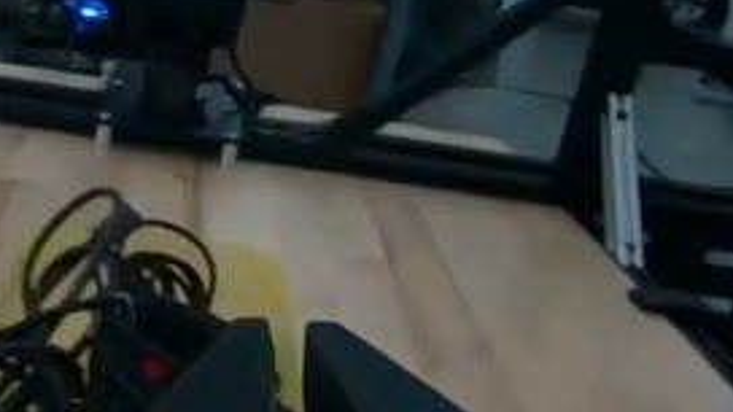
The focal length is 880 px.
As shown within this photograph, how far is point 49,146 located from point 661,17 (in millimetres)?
515

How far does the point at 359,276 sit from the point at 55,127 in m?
0.320

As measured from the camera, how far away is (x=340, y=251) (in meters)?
0.627

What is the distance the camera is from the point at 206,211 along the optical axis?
2.086 feet

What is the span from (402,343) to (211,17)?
0.340m

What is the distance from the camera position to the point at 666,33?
0.772m

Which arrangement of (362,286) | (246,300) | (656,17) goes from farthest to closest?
(656,17)
(362,286)
(246,300)

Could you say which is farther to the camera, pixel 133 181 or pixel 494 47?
pixel 494 47

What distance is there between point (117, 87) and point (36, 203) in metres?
0.196

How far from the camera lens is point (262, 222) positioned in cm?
64.3

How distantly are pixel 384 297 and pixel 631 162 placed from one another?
0.301m

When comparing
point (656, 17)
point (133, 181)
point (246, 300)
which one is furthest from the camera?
point (656, 17)

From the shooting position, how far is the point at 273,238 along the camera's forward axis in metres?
0.622

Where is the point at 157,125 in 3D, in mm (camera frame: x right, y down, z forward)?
(-180, -69, 731)

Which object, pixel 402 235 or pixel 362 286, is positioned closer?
pixel 362 286

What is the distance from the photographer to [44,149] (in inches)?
26.78

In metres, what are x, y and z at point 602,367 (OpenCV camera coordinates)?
(0.138, 0.098, 0.553)

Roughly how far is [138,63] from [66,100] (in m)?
0.078

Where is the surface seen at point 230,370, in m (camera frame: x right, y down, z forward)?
(-0.014, 0.017, 0.088)

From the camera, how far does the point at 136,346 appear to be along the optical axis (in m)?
0.329

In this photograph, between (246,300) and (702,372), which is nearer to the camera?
(246,300)

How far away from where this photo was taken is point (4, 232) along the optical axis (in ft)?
1.758

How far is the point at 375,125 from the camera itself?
79.5 centimetres
